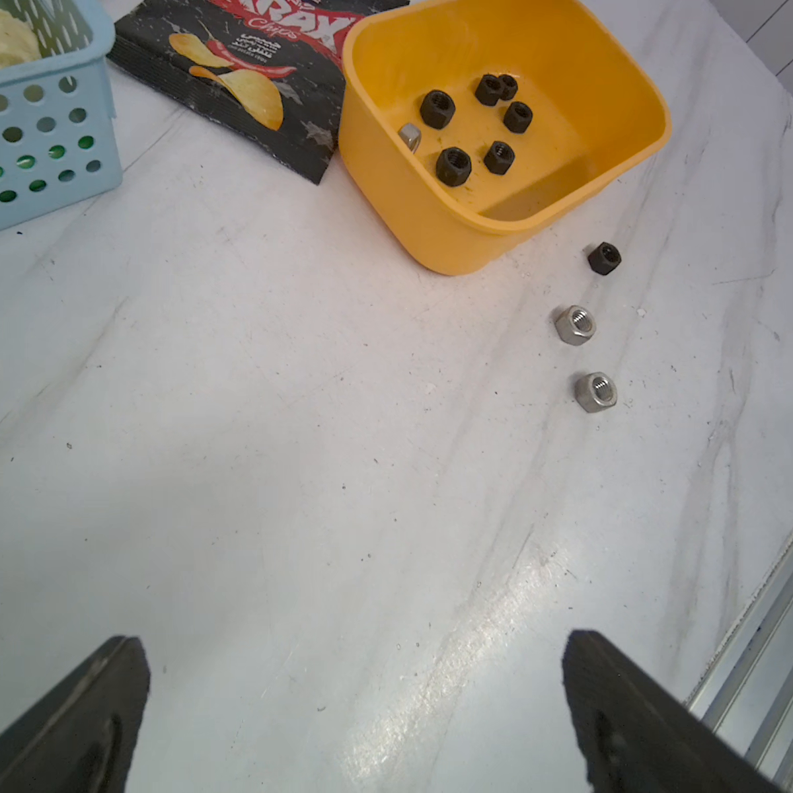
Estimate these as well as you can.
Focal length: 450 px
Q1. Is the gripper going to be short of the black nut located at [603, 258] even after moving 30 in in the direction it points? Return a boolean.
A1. false

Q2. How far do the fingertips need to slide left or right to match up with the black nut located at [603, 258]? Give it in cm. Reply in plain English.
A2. For the fingers to line up with the black nut located at [603, 258], the hand should shift 20.5 cm right.

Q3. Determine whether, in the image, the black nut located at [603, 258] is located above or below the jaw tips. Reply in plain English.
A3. The black nut located at [603, 258] appears above the jaw tips in the image.

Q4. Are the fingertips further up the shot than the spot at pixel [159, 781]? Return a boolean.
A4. True.

